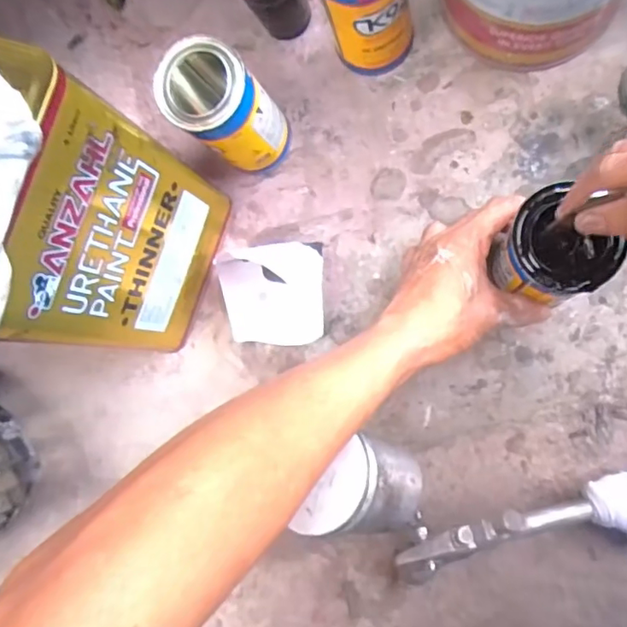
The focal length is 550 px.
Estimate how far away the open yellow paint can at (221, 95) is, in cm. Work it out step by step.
Edge pixels: (161, 59), (289, 147)
Physical size ≈ 13.5 cm
Size in pixels = √((289 - 161)² + (147 - 59)²) = 155 px
Distance from the camera = focal length × physical size / size in pixels = 550 × 13.5 / 155 = 47.9 cm
